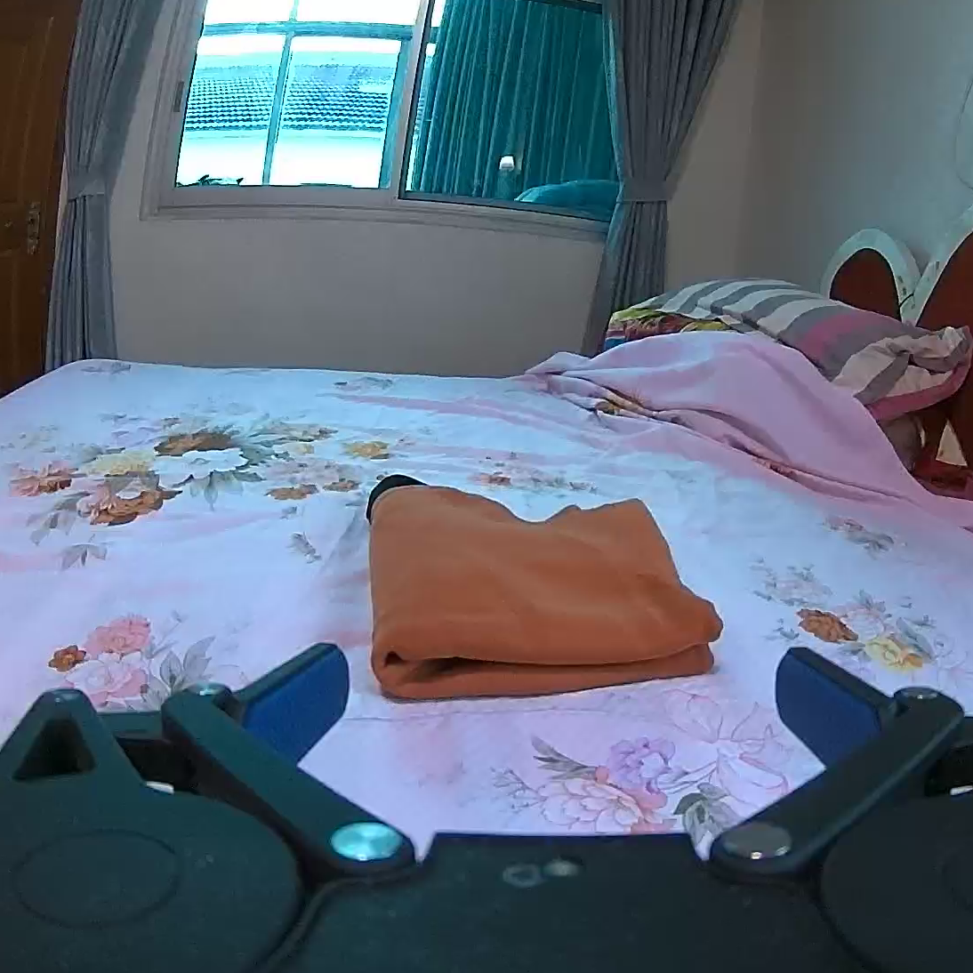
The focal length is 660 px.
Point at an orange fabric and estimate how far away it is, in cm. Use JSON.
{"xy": [489, 599], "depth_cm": 47.3}
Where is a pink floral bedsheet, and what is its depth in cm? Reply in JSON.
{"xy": [128, 535], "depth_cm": 57.5}
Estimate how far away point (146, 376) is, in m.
1.199
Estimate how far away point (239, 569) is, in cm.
55.6
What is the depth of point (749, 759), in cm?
41.0
